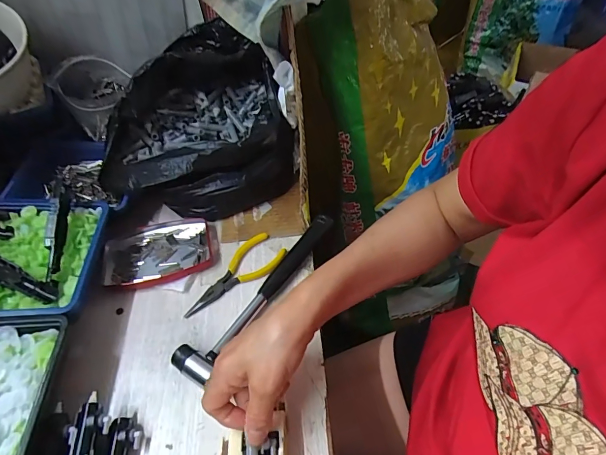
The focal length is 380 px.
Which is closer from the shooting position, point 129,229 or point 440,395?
point 440,395

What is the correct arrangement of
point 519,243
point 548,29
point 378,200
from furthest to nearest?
1. point 548,29
2. point 378,200
3. point 519,243

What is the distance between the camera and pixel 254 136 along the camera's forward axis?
453 millimetres

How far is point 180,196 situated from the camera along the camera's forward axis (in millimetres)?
462

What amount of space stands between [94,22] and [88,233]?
1.009 ft

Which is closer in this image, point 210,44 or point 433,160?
point 210,44

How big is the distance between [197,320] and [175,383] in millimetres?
65

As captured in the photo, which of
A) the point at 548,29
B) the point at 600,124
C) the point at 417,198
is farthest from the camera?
the point at 548,29

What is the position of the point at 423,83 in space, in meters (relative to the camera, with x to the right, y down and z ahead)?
(0.194, -0.231, 0.599)

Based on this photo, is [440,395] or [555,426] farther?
[440,395]

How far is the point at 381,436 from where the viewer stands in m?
0.44

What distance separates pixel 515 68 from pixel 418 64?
3.105 ft

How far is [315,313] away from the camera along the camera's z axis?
291 millimetres

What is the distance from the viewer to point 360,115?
0.57 meters

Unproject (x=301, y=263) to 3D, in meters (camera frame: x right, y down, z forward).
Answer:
(-0.001, 0.041, 0.434)

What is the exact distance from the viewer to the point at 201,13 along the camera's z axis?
51.7 cm

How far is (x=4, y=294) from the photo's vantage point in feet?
1.23

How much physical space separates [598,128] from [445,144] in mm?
544

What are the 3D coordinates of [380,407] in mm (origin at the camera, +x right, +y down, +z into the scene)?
(94, 216, 448)

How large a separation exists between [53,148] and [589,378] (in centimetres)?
60.5

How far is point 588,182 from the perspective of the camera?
19.9cm

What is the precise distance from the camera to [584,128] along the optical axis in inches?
7.92

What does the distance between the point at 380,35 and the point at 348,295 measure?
37.4 centimetres
